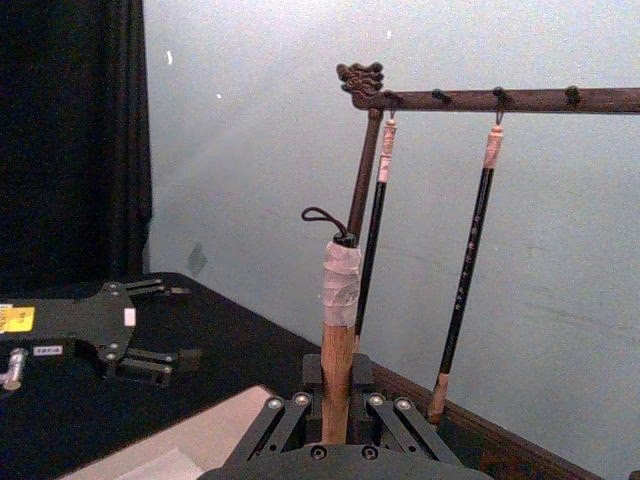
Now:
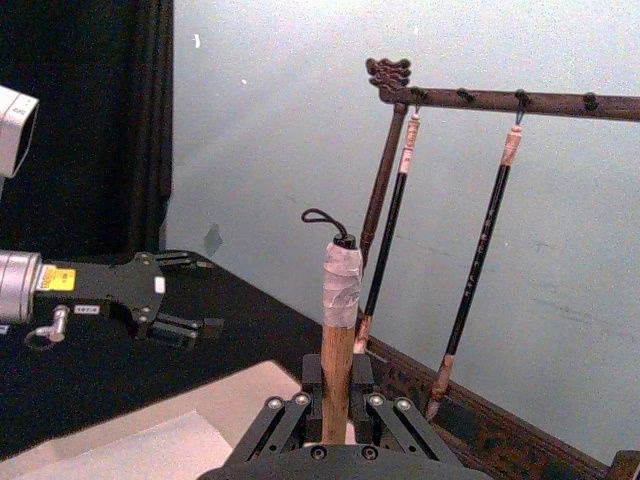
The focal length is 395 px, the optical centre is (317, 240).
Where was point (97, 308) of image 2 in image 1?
[60, 348]
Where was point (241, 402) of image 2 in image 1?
[227, 435]
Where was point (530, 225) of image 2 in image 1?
[519, 228]
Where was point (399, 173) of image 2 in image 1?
[378, 182]
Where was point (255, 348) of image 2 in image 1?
[241, 372]
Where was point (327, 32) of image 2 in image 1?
[299, 42]
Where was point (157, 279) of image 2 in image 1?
[126, 311]
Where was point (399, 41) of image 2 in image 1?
[372, 47]
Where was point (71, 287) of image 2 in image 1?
[29, 327]
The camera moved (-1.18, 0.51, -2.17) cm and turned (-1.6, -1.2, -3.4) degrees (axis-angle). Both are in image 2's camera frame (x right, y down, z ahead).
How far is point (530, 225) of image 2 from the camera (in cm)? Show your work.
Same point in image 1: (519, 228)
Lens distortion: small
With the camera's turn undone = (519, 228) rotated by (1.6, 1.2, 3.4) degrees = (530, 229)
Shift in y = 229 − 225 = 4 px, too small to triangulate
Depth ≈ 42.8 cm
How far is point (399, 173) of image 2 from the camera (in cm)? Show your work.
Same point in image 1: (378, 182)
Lens distortion: small
With the camera's turn undone = (378, 182) rotated by (1.6, 1.2, 3.4) degrees = (390, 174)
Shift in x = 390 − 399 = -9 px, too small to triangulate
Depth ≈ 34.3 cm
